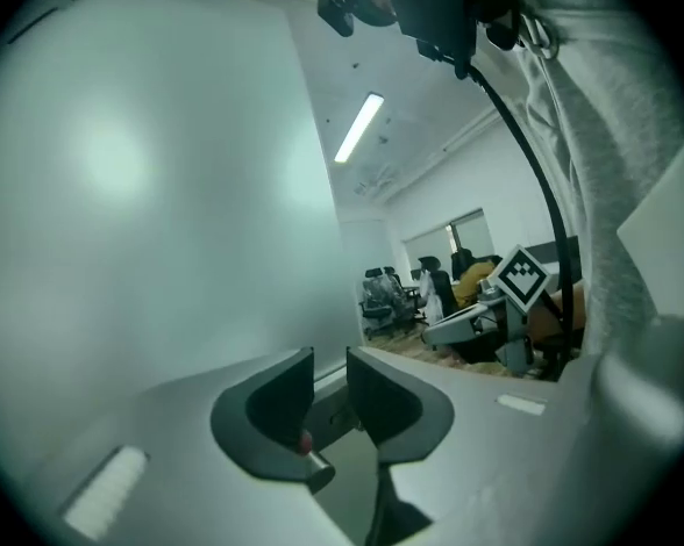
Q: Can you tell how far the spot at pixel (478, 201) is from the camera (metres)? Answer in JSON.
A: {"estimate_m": 2.39}
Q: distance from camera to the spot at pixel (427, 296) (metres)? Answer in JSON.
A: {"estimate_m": 1.85}
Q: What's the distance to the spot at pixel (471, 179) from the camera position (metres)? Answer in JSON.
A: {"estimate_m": 2.40}
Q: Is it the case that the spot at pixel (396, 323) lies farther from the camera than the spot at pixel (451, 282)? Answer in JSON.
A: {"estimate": true}
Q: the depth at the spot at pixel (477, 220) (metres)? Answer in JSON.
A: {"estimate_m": 2.50}
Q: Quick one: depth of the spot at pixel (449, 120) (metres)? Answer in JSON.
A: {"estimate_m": 2.05}
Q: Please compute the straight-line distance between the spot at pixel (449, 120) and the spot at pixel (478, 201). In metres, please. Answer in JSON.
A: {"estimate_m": 1.46}
